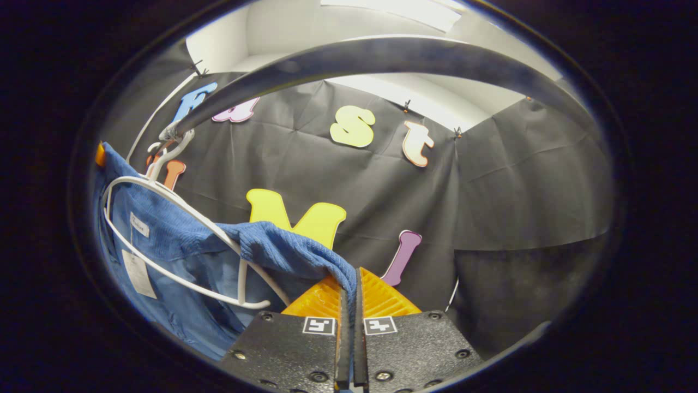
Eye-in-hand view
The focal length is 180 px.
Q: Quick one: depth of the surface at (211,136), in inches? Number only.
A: 19.7
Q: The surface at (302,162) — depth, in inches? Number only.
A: 24.2
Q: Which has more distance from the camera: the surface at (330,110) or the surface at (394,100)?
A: surface at (394,100)
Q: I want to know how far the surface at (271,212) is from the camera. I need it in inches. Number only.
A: 22.0
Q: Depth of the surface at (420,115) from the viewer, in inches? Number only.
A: 35.0
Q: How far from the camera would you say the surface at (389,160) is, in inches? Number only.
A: 28.5
